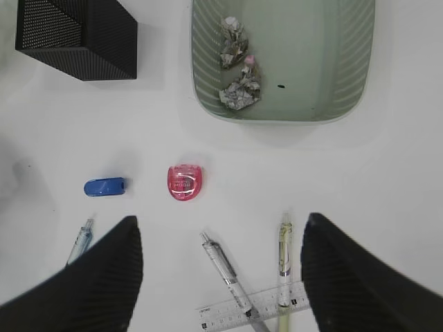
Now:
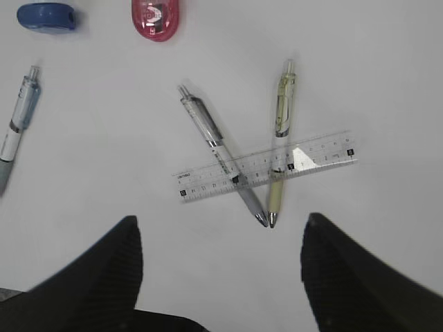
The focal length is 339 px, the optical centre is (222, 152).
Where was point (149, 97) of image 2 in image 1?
[177, 242]
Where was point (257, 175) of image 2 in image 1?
[266, 309]
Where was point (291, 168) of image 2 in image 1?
[294, 303]
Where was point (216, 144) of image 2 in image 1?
[231, 282]
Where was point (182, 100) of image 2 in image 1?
[203, 245]
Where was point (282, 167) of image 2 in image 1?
[286, 302]
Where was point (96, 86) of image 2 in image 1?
hidden
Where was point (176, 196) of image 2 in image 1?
[198, 328]
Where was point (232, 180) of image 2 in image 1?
[245, 313]
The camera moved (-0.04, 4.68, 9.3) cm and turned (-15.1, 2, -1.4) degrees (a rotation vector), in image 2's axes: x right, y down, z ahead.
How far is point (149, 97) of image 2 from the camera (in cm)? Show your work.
Match in image 1: (177, 242)
Lens distortion: small
With the camera's turn undone = (177, 242) rotated by (15.1, -2, 1.4) degrees = (165, 150)
Parallax in y = 150 - 97 = 53 px
Pixels from centre = 150 - 152 = -2 px
Depth = (focal length · move down - pixels from centre · move ahead) / parallax = (339 · 4.68 - (-2) · 9.3) / 53 = (1586.52 - (-18.6)) / 53 = 1605.12 / 53 = 30.3 cm
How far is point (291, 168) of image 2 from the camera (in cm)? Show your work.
Match in image 1: (294, 303)
Lens distortion: small
With the camera's turn undone = (294, 303) rotated by (15.1, -2, 1.4) degrees = (274, 206)
Parallax in y = 206 - 168 = 38 px
Pixels from centre = 206 - 152 = 54 px
Depth = (focal length · move down - pixels from centre · move ahead) / parallax = (339 · 4.68 - 54 · 9.3) / 38 = (1586.52 - 502.2) / 38 = 1084.32 / 38 = 28.5 cm
